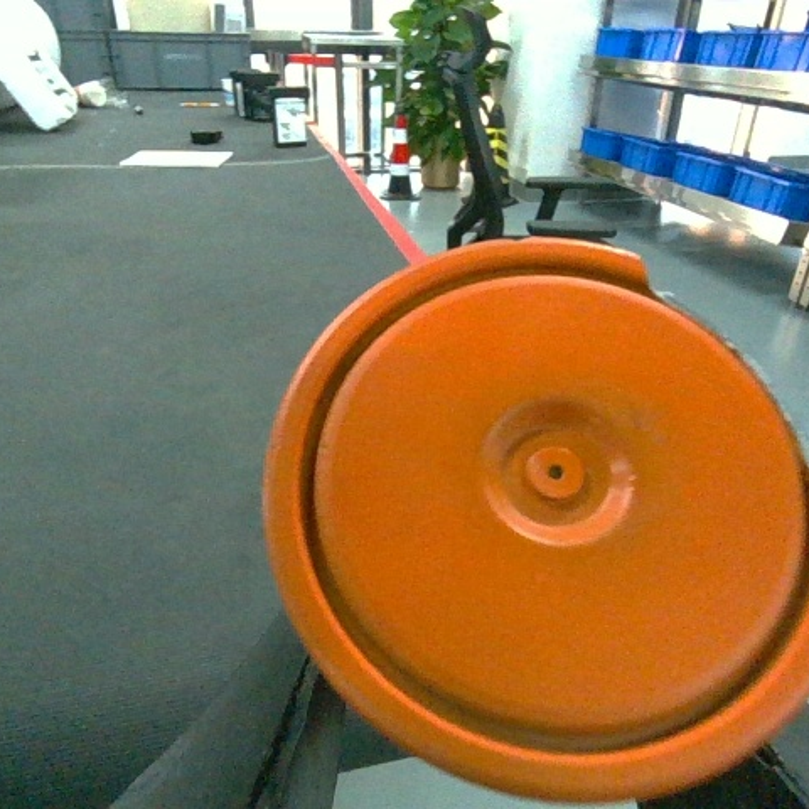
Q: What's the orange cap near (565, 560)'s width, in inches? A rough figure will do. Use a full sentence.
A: The orange cap near (565, 560) is approximately 2 in in width.
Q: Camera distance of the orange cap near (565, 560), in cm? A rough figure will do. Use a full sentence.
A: Measured from the camera, the orange cap near (565, 560) is 7 cm away.
